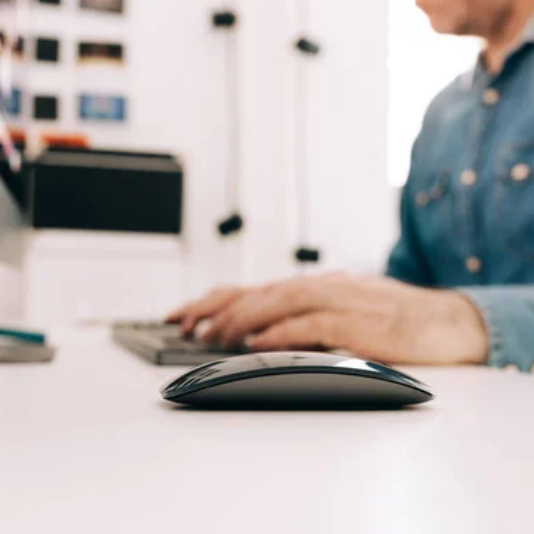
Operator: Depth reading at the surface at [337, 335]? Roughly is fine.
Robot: about 59 cm
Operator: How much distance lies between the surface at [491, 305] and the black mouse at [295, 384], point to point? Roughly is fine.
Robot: about 20 cm
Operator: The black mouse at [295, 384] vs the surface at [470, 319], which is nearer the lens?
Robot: the black mouse at [295, 384]
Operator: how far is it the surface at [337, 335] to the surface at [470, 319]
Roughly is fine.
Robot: about 8 cm
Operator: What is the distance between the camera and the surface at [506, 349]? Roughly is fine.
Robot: about 60 cm
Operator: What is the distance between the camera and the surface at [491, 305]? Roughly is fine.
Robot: about 61 cm
